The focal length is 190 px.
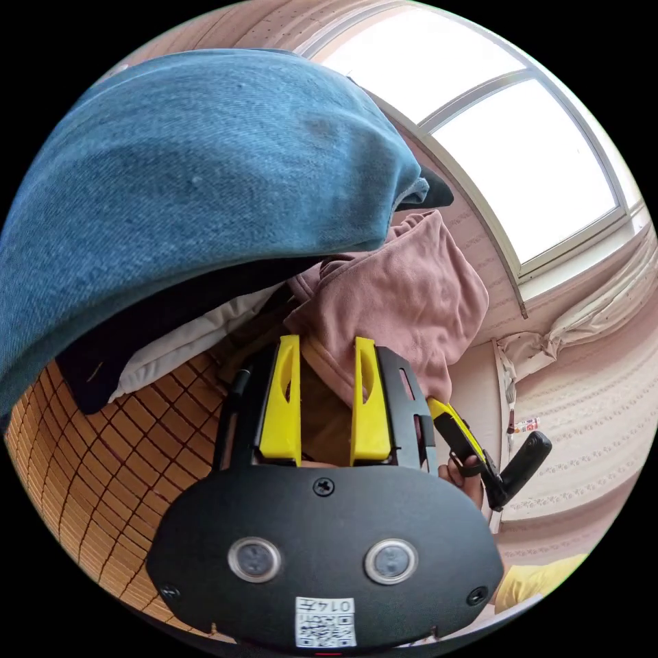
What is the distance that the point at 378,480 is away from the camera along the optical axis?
1.89 inches

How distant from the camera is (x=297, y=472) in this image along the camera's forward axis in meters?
0.05

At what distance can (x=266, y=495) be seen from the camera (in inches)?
1.68

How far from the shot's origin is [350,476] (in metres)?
0.05

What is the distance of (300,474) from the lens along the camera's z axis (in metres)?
0.05
